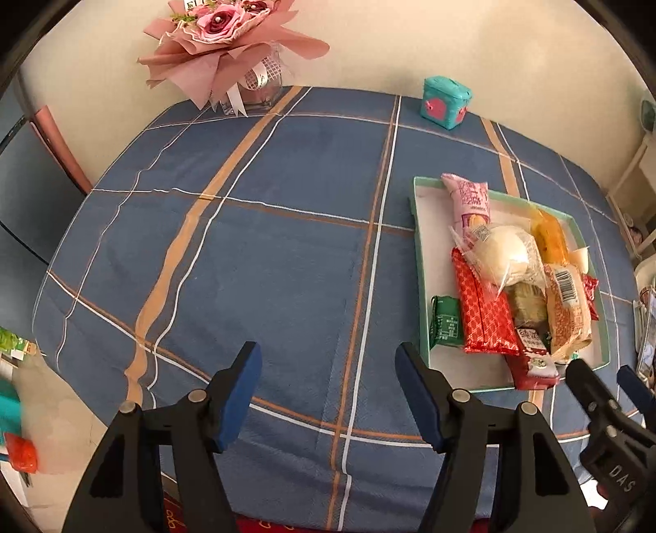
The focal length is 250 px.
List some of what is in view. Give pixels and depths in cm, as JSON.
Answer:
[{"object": "plaid tablecloth", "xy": [267, 254], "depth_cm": 26.0}]

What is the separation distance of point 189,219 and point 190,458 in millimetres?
309

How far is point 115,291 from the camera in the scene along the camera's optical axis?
0.248 meters

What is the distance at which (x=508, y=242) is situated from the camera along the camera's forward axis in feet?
0.604

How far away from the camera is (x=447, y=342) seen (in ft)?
0.630

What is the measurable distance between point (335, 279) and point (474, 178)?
0.264 metres

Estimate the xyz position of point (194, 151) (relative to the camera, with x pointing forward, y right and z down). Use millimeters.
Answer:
(363, -238, -234)

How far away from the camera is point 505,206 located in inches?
10.52

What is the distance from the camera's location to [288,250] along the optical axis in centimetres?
26.2

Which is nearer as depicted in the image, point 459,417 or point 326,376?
point 459,417

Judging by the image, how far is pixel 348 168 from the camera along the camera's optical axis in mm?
314

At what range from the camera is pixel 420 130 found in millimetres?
355

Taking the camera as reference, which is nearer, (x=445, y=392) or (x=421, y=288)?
(x=445, y=392)

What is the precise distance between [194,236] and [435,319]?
28.0 centimetres

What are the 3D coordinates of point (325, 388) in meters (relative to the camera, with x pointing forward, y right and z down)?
(0.200, -0.002, 0.090)

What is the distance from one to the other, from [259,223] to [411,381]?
0.244 meters

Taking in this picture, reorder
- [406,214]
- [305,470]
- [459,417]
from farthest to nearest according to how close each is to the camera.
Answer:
[406,214]
[305,470]
[459,417]

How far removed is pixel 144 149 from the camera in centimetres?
40.0
